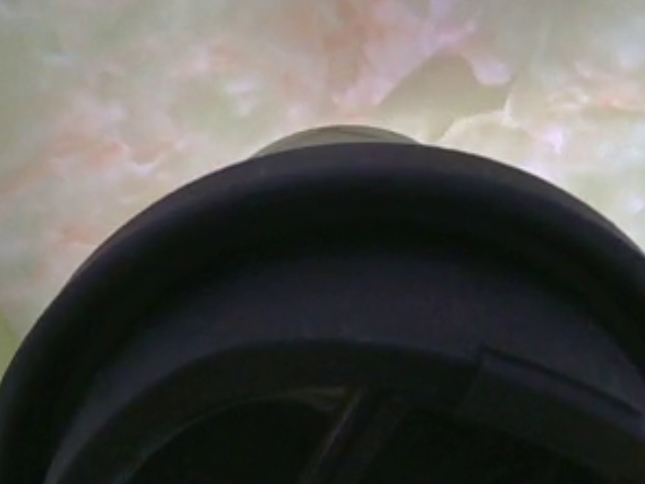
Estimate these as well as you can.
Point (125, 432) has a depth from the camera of 8 centimeters.
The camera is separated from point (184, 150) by 32 centimeters.
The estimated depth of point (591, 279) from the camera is 9 centimeters.
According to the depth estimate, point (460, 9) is 31 centimeters from the camera.
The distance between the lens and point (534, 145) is 30 centimeters.
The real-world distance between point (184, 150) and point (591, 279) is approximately 25 centimeters.
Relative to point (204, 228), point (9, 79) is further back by 24 centimeters.
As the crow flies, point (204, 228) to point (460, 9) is 24 centimeters.
